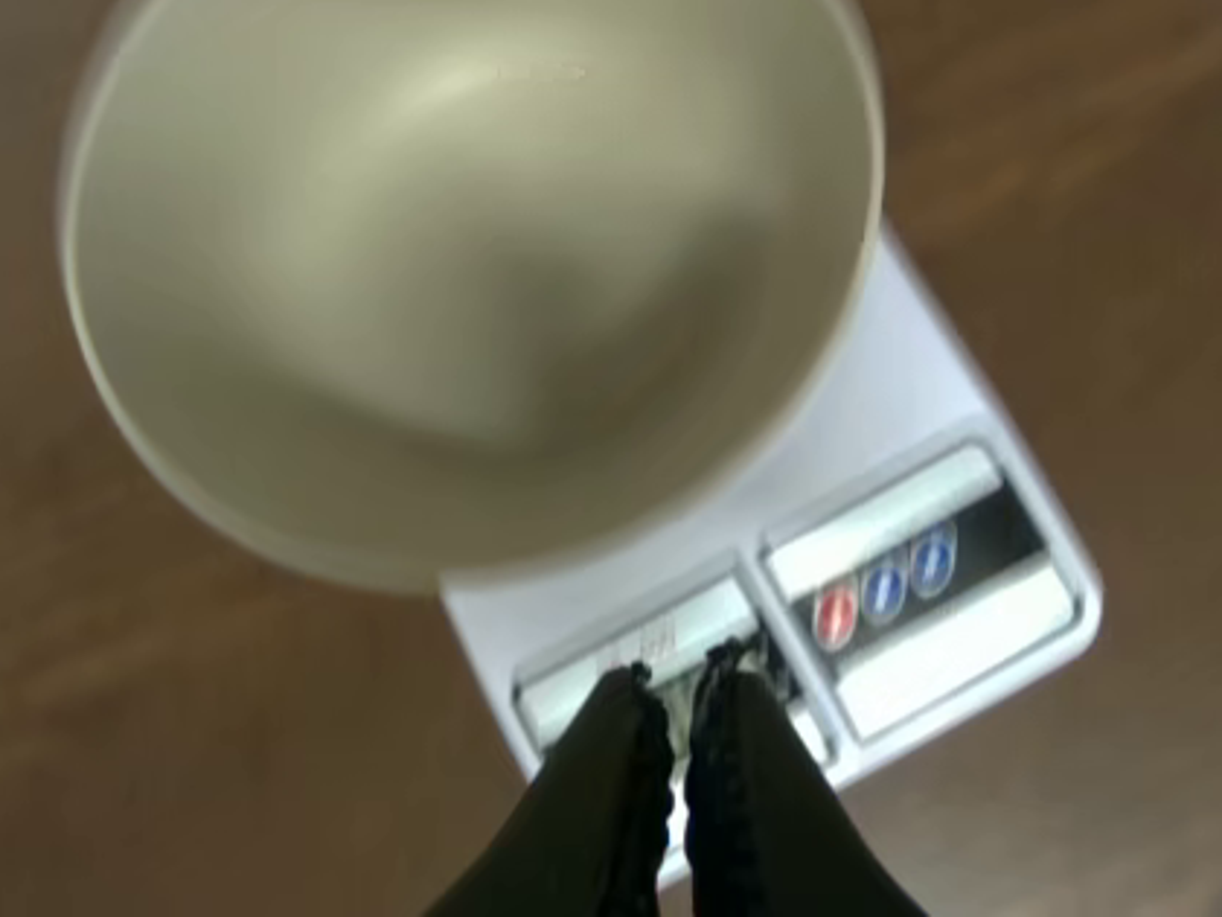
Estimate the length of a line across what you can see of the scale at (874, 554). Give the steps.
Real span ≈ 15.3 cm
Opposite edges: (513, 748), (1011, 426)
Span in pixels = √((1011 - 513)² + (748 - 426)²) = 593 px
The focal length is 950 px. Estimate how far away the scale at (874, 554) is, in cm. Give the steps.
Depth = focal length · real span / span in pixels = 950 · 15.3 / 593 = 24.5 cm
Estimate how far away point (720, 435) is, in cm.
18.5
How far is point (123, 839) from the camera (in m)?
0.263
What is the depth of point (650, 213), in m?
0.249
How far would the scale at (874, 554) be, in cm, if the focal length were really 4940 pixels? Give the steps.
Depth = focal length · real span / span in pixels = 4940 · 15.3 / 593 = 127.5 cm
